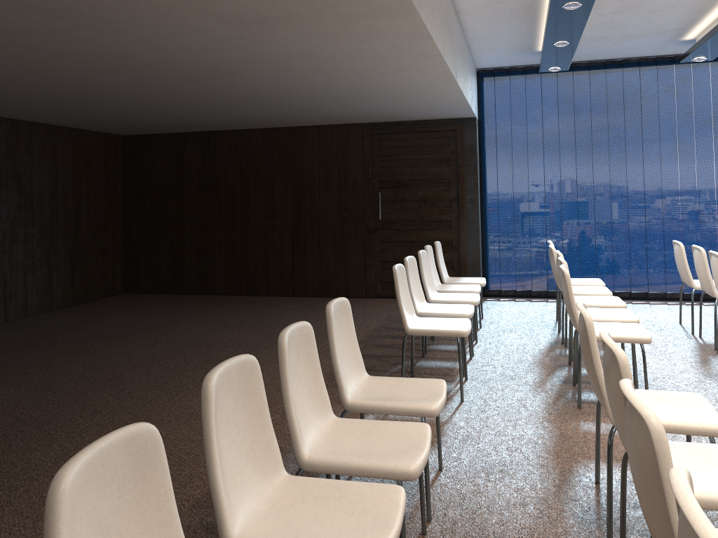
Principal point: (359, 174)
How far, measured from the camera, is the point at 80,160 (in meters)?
8.66

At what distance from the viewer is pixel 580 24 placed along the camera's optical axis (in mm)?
5523

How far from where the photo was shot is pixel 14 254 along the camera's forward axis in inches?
295

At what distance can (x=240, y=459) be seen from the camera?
1.91m

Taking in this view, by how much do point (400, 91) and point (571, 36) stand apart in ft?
5.66

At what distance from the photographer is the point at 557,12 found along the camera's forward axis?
5.15 meters

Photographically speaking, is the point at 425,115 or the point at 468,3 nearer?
the point at 468,3

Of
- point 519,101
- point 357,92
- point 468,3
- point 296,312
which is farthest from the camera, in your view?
point 519,101

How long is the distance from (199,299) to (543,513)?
22.4 feet

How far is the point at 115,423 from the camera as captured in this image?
3.90 m

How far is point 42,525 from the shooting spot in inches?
105

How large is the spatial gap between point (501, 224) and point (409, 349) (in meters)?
3.23

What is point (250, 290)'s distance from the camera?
9.00 meters

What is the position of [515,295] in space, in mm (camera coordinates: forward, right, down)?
(8387, 2129, 1664)

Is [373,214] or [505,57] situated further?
[373,214]

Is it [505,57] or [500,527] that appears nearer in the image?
[500,527]

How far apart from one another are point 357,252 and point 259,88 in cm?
349

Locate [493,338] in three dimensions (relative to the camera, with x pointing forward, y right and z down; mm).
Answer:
(6030, 1318, 1609)

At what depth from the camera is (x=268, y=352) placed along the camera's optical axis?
5.65 meters

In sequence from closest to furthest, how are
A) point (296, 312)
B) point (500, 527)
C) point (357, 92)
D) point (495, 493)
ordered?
point (500, 527) → point (495, 493) → point (357, 92) → point (296, 312)

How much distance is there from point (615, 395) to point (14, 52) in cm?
426

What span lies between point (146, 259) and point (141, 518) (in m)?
8.55

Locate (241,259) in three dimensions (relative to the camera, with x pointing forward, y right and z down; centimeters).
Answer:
(905, -173, 126)
